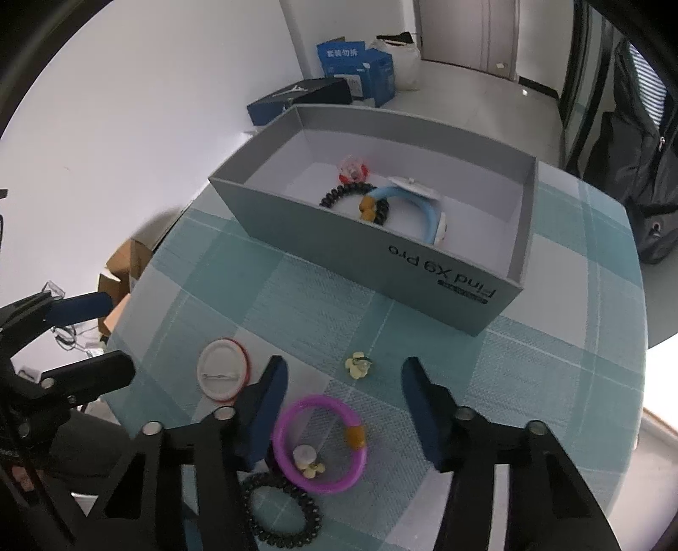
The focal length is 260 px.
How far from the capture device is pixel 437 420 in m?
0.073

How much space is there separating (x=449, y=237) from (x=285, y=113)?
0.503ft

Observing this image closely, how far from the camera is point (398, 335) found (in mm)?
143

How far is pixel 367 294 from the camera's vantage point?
6.18 inches

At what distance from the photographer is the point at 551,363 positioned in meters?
0.116

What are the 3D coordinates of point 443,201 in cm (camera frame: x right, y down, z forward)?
(7.1, -6.8, 17.4)

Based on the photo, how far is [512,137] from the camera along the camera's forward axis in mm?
850

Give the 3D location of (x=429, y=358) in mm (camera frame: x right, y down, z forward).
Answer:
(45, 35, 134)

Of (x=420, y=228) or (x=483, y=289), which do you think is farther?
(x=420, y=228)

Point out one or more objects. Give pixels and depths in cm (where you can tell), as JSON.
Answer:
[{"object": "badge", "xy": [222, 374], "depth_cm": 14.9}, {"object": "purple bracelet", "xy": [320, 445]}, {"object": "grey box", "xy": [444, 271], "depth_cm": 9.8}]

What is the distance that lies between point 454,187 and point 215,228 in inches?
7.79

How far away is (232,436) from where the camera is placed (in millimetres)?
66

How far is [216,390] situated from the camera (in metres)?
0.144

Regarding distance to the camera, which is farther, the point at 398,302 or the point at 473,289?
the point at 398,302

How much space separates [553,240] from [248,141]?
0.234 metres

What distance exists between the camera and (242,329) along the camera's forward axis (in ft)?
0.527

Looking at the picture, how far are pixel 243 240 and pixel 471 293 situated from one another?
0.551 ft

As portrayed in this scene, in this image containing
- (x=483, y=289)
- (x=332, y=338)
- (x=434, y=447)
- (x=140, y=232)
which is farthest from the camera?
(x=140, y=232)
